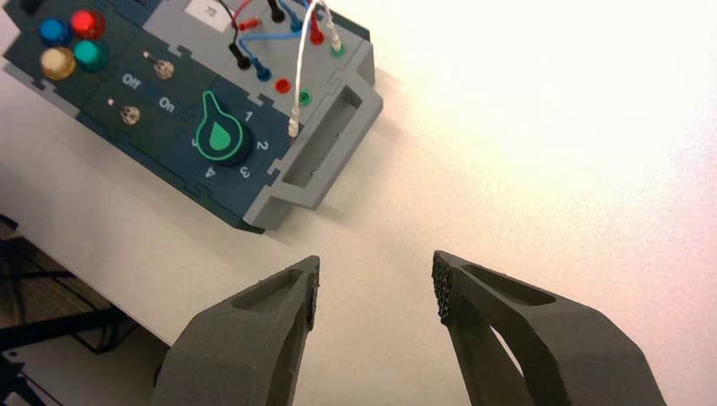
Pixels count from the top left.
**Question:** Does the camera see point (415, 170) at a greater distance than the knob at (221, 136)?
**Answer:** Yes.

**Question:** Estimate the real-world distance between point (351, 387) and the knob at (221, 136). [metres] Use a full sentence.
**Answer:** Point (351, 387) and the knob at (221, 136) are 0.279 metres apart.

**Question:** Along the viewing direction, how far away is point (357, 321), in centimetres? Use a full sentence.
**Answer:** The camera is separated from point (357, 321) by 38.0 centimetres.

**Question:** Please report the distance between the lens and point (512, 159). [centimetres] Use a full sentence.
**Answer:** Relative to the camera, point (512, 159) sits at a depth of 39.3 centimetres.

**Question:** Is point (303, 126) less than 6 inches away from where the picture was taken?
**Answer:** No.

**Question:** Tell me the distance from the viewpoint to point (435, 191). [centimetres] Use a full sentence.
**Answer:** The camera is separated from point (435, 191) by 39.5 centimetres.

